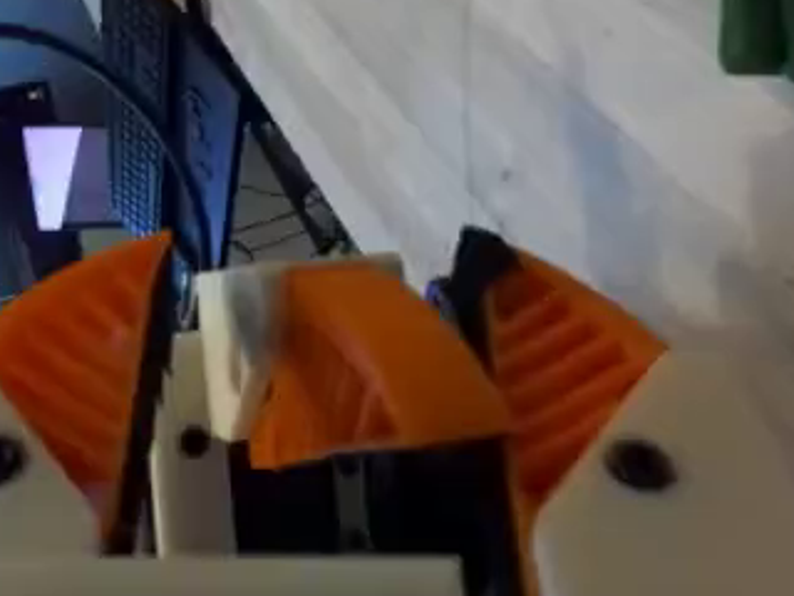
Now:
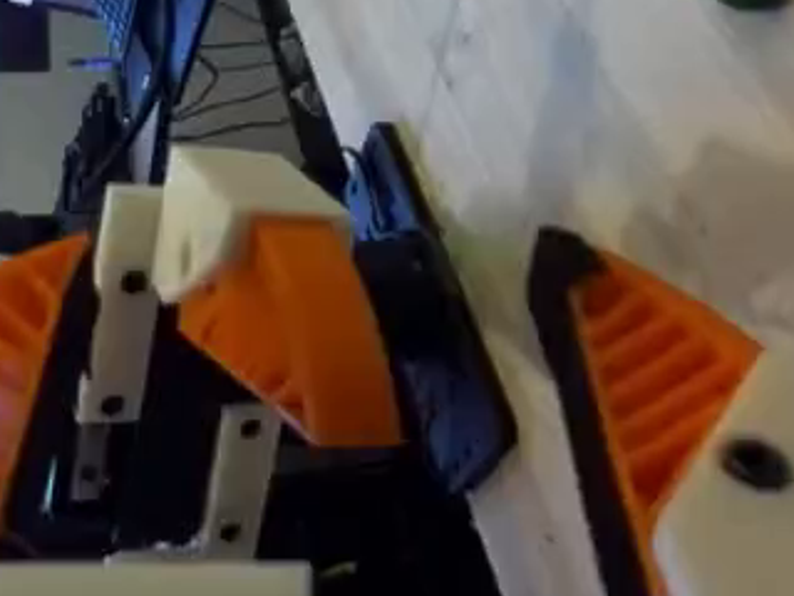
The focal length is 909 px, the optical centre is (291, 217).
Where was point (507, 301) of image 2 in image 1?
hidden
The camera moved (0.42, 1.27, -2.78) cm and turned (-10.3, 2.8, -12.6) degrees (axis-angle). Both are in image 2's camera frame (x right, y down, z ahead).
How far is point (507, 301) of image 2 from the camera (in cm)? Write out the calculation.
Match in image 1: hidden, so can't triangulate
Estimated depth ≈ 41.2 cm
